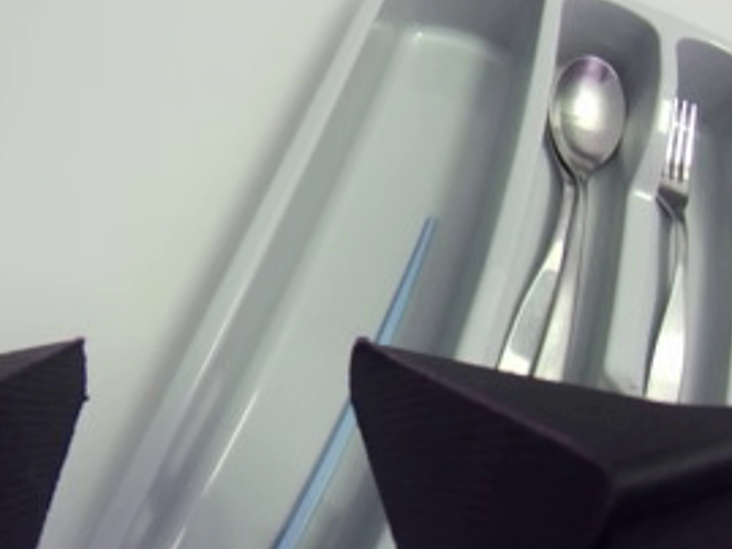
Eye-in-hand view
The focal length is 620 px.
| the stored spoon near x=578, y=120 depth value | 29.0 cm. |
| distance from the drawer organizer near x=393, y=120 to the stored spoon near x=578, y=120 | 9.4 cm. |
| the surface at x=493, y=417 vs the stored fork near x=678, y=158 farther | The stored fork near x=678, y=158. |
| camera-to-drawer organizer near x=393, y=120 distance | 30.3 cm. |
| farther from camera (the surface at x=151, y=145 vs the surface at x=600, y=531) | The surface at x=151, y=145. |
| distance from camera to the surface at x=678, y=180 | 29.4 cm. |
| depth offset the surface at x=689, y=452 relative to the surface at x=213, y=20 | -27.6 cm. |
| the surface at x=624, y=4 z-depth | 28.1 cm. |
